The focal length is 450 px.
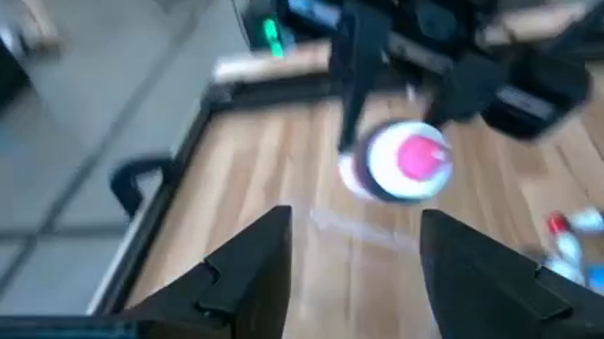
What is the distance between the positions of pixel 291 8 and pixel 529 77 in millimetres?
147

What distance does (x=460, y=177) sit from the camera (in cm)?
48.7

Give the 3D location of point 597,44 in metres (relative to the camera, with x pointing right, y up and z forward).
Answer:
(0.414, 0.174, 0.590)

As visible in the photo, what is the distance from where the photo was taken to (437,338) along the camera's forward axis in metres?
0.362

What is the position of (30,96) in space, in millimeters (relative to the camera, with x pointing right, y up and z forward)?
(-2040, 551, 3418)

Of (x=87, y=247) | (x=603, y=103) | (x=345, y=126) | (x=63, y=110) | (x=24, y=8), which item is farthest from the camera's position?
(x=24, y=8)

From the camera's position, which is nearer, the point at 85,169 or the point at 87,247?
the point at 87,247

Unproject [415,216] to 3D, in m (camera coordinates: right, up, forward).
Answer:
(0.119, -0.049, 0.462)

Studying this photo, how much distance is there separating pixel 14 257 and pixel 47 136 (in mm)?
1059

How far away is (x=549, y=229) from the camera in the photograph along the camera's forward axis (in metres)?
0.408

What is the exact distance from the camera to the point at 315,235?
478 millimetres

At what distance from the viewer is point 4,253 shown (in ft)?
6.823

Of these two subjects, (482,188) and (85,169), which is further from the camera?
(85,169)

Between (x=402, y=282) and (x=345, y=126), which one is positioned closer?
(x=345, y=126)

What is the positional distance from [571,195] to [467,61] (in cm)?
28.0

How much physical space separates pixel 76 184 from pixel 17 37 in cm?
242.4

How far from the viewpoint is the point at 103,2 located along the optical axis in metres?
4.703

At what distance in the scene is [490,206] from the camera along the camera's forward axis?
0.447 meters

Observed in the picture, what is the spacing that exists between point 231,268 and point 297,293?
14.63 inches

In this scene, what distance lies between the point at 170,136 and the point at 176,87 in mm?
560

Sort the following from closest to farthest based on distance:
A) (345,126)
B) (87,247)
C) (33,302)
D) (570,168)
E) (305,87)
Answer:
(345,126)
(570,168)
(305,87)
(33,302)
(87,247)

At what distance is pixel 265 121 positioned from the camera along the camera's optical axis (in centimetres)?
67.0

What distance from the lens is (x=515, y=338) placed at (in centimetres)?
6.6
